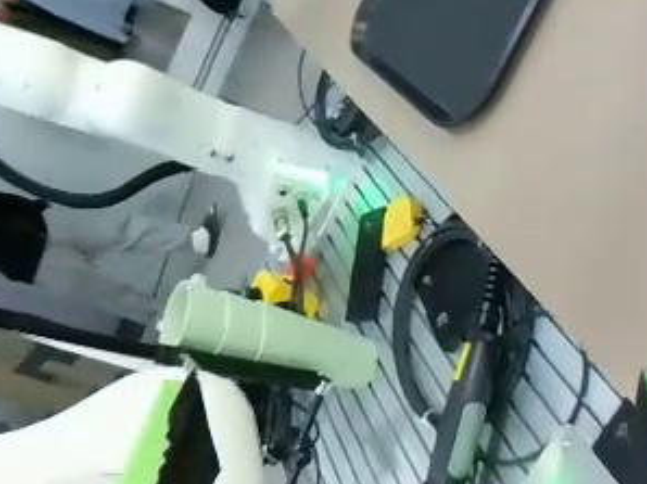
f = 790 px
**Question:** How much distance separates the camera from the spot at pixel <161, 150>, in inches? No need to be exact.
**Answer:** 43 inches.

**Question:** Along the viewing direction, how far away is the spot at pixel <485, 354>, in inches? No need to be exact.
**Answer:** 28 inches.

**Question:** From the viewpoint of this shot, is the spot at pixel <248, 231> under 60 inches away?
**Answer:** No.

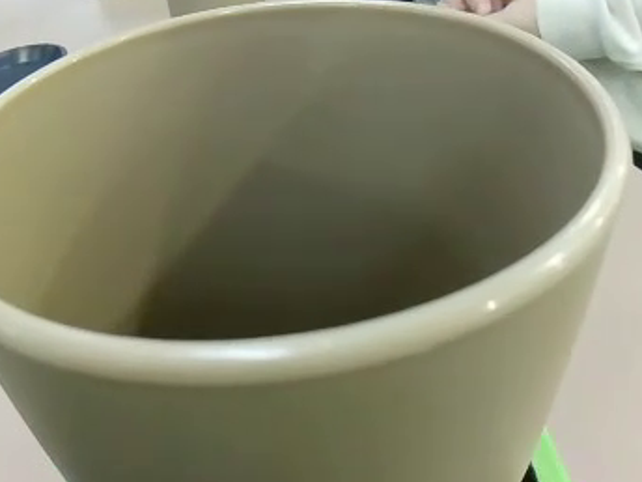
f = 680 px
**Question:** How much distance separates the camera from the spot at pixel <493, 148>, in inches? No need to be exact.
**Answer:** 4 inches.

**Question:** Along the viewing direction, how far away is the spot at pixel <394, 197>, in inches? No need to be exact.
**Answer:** 5 inches.

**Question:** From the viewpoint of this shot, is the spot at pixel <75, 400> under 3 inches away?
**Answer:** Yes.

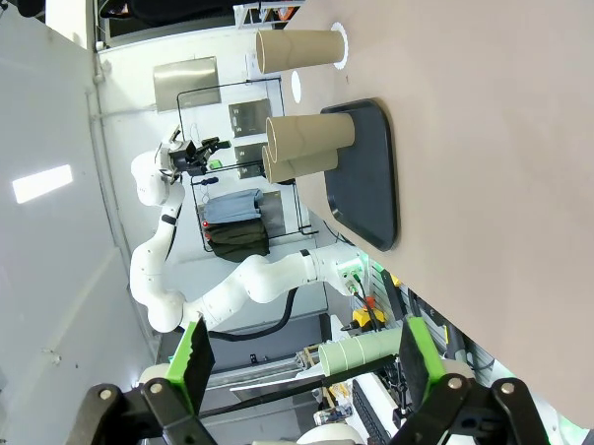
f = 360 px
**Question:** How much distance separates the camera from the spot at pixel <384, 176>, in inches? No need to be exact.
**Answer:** 22 inches.

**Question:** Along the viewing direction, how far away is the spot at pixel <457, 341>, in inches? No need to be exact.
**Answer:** 24 inches.

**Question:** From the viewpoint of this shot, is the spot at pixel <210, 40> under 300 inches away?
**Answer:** Yes.

